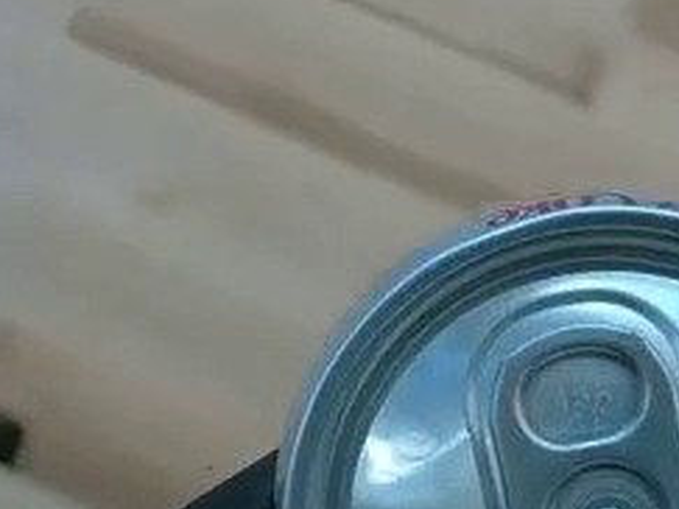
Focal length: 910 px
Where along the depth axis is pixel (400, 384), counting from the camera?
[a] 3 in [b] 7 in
a
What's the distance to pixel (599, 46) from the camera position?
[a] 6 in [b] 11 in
b
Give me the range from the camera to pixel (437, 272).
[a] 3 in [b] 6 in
a
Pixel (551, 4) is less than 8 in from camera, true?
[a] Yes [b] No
b
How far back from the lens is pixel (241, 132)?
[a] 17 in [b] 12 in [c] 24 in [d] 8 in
b
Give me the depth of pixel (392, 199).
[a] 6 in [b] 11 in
b
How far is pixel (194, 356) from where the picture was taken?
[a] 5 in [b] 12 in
b
